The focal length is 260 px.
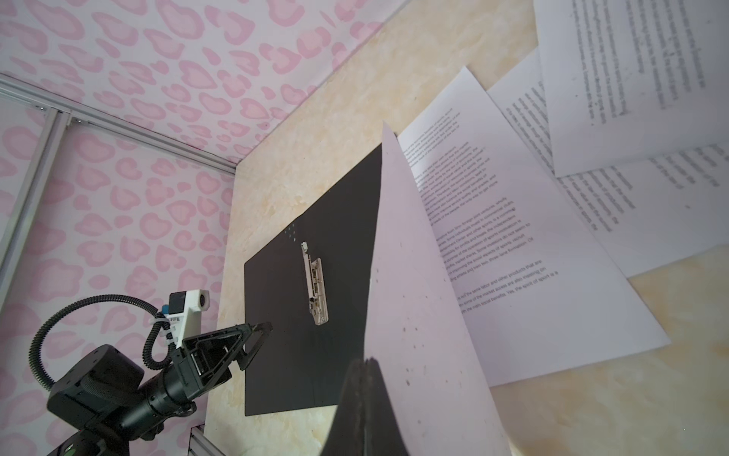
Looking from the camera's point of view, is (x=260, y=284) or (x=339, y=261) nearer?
(x=339, y=261)

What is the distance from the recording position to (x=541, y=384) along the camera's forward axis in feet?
0.677

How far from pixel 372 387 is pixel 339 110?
481 millimetres

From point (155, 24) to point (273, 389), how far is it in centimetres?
66.0

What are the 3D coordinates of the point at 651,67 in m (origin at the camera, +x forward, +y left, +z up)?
(0.196, -0.222, 0.117)

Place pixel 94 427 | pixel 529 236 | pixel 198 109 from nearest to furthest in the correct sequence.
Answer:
1. pixel 529 236
2. pixel 94 427
3. pixel 198 109

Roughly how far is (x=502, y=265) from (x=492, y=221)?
42 millimetres

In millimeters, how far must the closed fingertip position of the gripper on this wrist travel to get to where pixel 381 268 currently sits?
42

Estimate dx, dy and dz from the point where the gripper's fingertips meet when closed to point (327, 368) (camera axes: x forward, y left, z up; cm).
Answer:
(28.0, 5.0, -14.1)

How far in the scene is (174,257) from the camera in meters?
0.737

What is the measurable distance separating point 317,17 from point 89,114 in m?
0.630

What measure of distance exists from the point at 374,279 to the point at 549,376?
0.194 m

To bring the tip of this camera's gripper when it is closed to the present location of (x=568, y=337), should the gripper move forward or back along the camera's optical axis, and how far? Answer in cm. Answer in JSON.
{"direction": "forward", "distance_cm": 10.5}

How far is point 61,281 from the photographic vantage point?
0.574 meters

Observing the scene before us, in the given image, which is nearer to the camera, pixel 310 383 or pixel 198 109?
pixel 310 383

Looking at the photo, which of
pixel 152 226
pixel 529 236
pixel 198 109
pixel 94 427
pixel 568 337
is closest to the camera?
pixel 568 337

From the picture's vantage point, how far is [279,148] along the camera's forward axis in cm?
63.2

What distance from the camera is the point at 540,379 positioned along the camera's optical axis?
0.207 meters

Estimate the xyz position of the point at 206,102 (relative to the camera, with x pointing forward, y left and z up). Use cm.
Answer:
(63.2, 38.7, 29.5)

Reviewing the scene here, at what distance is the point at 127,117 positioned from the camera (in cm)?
67.3

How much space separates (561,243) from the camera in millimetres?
213

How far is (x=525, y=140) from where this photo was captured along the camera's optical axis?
0.814 feet

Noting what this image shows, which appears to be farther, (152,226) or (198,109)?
(152,226)

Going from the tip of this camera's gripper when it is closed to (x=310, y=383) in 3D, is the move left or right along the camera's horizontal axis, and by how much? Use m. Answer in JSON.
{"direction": "left", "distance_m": 0.080}

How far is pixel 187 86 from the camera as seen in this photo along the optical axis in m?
0.591

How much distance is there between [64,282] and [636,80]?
99.4 cm

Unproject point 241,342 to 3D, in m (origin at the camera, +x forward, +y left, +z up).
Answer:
(0.341, 0.162, -0.143)
